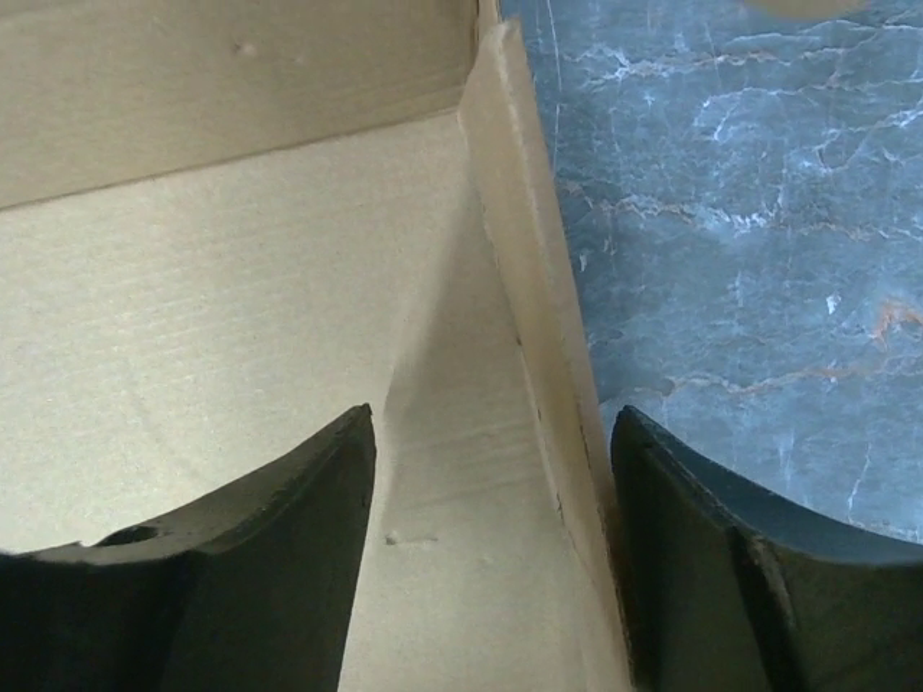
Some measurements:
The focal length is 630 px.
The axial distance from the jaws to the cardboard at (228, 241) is 3.9 centimetres.
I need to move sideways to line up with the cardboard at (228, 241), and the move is 6.7 centimetres left.
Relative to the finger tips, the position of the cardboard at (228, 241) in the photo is higher.
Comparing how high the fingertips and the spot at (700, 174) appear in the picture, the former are lower.
